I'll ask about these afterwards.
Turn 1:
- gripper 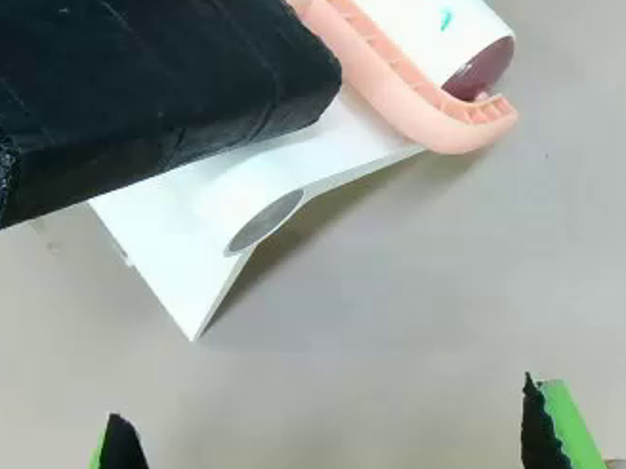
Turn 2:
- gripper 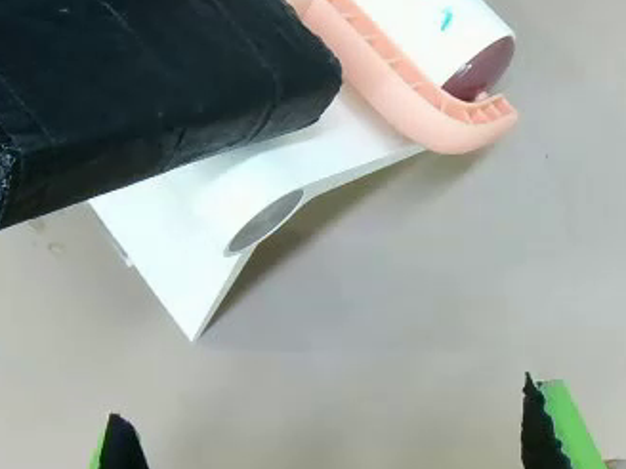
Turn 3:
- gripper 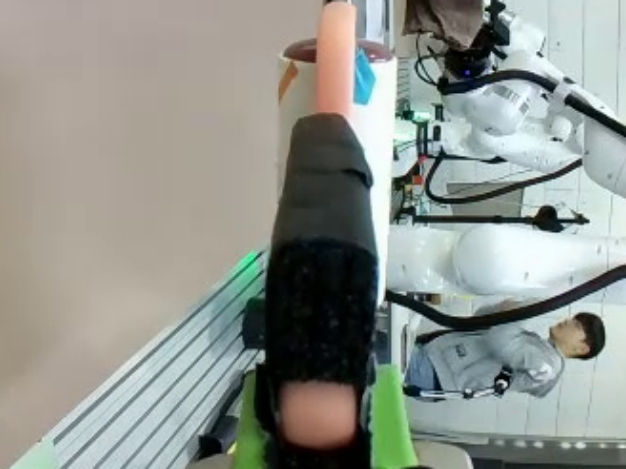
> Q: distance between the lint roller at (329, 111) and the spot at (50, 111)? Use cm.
19.6 cm
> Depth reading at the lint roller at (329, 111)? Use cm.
16.2 cm
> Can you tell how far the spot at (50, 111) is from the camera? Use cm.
30.8 cm
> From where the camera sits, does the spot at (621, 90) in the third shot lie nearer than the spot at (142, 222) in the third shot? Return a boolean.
false
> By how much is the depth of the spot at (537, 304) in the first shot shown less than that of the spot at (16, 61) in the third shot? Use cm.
4.6 cm
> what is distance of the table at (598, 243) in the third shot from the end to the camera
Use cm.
23.2 cm
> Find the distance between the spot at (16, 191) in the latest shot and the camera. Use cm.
28.7 cm
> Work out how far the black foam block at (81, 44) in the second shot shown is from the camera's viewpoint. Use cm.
11.1 cm
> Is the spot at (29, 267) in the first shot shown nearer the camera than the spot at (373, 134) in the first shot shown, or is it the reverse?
the spot at (373, 134) in the first shot shown
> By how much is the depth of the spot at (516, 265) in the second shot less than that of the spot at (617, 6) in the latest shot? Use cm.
364.6 cm
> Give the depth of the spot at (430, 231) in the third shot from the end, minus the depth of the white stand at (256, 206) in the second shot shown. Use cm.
8.7 cm
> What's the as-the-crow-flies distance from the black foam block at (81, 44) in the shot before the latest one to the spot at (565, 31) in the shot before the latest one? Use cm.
19.3 cm
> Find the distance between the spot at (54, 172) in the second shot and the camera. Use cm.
9.9 cm
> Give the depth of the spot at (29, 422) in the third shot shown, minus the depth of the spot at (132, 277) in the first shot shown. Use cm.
4.5 cm
